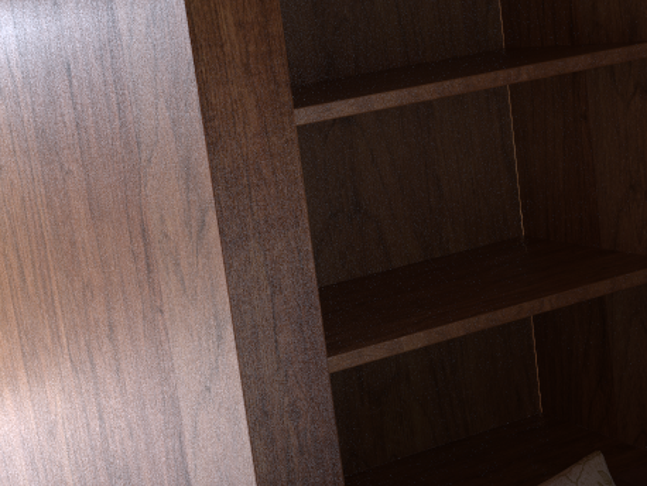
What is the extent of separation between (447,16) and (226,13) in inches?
30.8

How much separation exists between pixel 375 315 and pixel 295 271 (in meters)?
0.29

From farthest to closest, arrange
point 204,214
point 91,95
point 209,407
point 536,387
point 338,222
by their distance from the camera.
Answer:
point 536,387, point 338,222, point 91,95, point 209,407, point 204,214

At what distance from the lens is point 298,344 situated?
187cm

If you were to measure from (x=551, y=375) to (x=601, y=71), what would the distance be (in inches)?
25.8

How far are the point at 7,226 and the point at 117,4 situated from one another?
1.08 m

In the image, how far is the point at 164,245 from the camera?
199 cm

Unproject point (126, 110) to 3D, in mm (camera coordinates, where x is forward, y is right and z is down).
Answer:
(2017, -320, -215)

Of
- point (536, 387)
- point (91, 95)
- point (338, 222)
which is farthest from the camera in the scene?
point (536, 387)

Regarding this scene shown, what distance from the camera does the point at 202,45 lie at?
1.74 meters

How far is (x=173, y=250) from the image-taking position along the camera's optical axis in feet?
6.45

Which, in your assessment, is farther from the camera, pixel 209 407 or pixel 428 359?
pixel 428 359

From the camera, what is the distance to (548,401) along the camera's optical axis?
2624 millimetres

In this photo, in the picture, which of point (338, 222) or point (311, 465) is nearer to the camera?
point (311, 465)

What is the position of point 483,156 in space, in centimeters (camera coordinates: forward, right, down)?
(251, 31, -17)

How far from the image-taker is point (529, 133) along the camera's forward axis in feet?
8.18

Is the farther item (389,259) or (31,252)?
(31,252)

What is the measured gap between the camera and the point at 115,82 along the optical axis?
2037 millimetres

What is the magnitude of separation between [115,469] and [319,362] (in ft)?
2.63

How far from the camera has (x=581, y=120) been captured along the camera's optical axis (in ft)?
7.72

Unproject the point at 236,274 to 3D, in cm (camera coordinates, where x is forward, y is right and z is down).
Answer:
(181, -13, 5)

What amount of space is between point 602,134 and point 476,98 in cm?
28

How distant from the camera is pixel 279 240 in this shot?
1.83 metres
